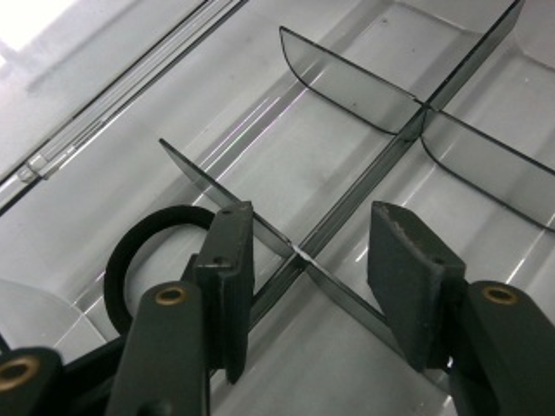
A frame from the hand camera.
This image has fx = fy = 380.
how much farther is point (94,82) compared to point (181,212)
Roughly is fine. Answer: Approx. 46 millimeters.
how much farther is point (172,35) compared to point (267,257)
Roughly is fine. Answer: Approx. 56 millimeters.
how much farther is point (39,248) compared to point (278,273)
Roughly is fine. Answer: Approx. 40 millimeters.
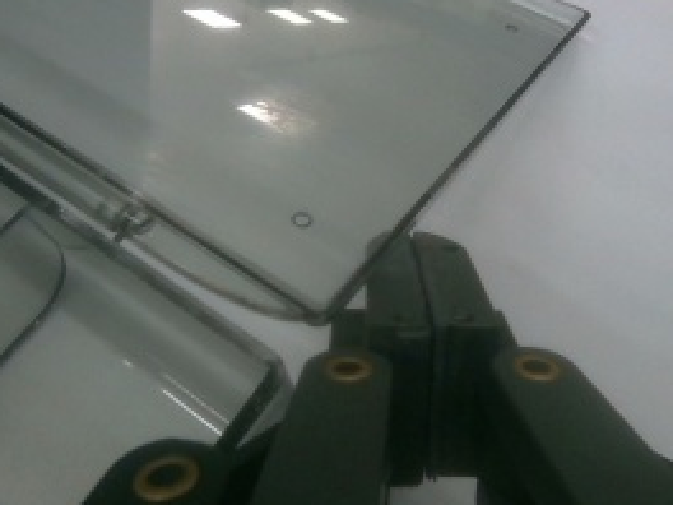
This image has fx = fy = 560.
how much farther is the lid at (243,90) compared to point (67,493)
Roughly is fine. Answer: Approx. 42 millimeters.
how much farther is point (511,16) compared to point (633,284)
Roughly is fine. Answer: Approx. 36 millimeters.
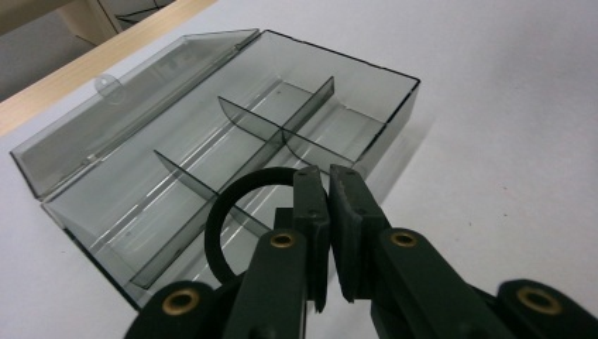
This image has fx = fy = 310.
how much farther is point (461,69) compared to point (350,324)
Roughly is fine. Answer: Approx. 101 millimeters.
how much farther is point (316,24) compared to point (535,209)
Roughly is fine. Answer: Approx. 141 millimeters.
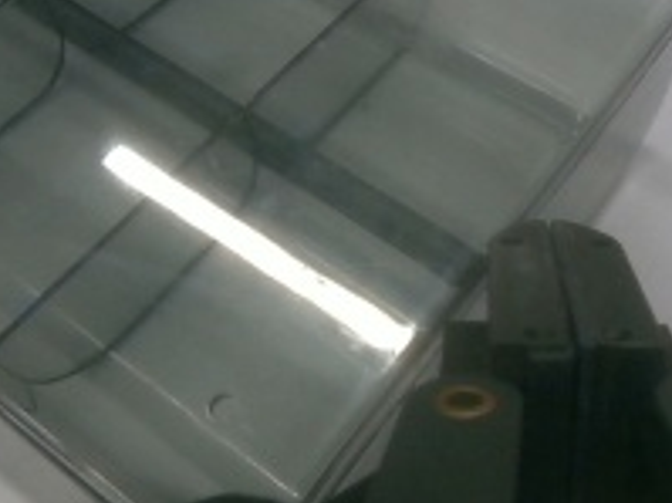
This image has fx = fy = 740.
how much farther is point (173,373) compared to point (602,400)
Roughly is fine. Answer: Approx. 76 millimeters.
